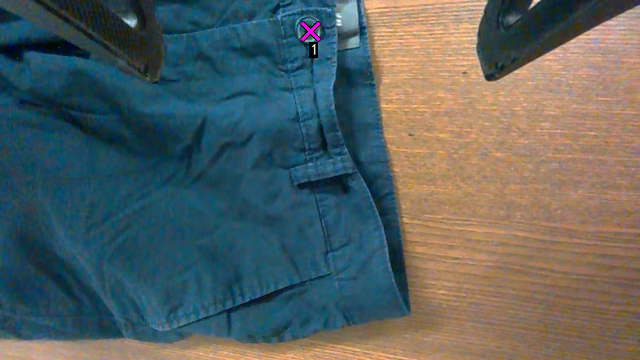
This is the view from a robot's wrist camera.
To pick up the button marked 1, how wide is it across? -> 1.7 centimeters
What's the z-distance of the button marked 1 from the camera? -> 21.8 centimeters
